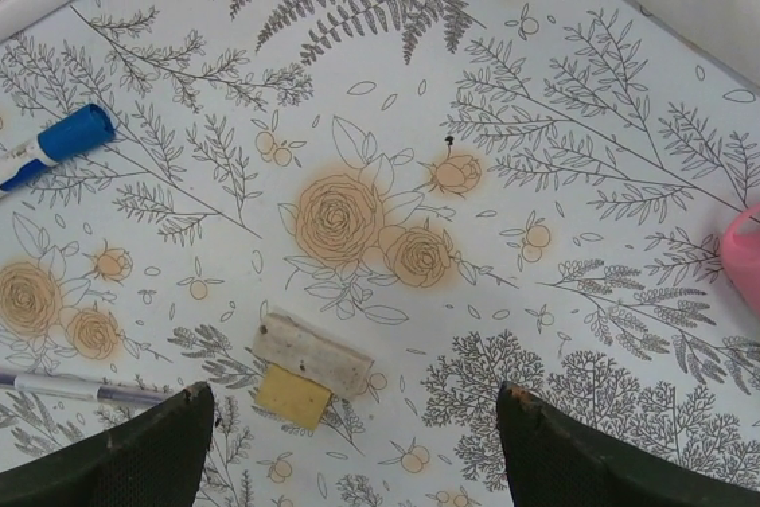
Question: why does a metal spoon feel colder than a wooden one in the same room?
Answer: Metal conducts heat away from your hand faster than wood does.

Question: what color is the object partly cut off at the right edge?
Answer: Pink

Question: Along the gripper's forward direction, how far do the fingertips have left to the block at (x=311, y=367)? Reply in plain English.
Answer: About 6.1 centimeters along the axis.

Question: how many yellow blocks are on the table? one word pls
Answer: One

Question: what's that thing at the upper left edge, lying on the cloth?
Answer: It looks like a marker with a white body and a blue cap.

